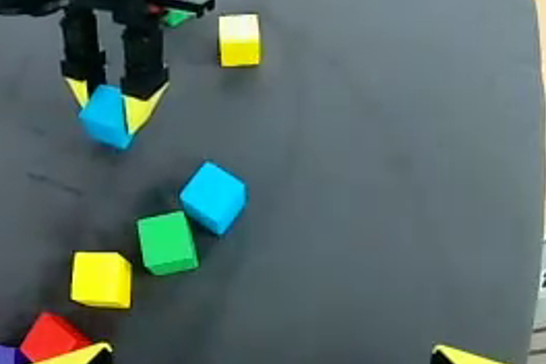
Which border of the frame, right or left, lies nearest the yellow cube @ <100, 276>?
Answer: Left.
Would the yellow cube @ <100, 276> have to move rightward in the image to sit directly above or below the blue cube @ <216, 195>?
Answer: Yes.
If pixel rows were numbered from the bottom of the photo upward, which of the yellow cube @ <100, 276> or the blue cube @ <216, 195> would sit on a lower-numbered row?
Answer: The yellow cube.
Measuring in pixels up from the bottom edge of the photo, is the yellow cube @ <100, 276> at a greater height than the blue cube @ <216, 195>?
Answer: No.
